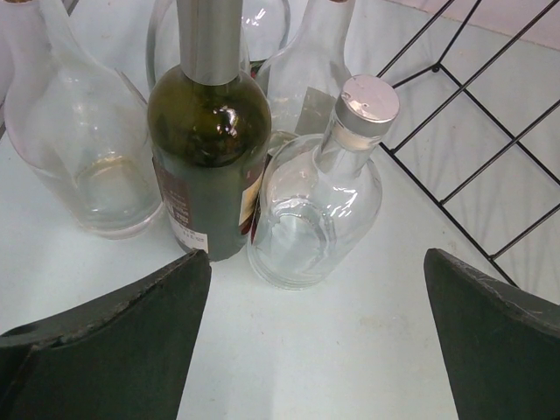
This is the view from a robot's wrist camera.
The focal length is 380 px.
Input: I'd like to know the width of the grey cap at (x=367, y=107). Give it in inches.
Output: Maybe 1.2 inches.
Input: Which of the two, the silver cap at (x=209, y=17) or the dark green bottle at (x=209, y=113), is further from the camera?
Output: The dark green bottle is more distant.
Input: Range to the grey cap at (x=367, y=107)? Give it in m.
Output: The depth is 0.192 metres.
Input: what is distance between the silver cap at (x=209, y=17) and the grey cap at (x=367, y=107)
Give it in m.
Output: Approximately 0.084 metres.
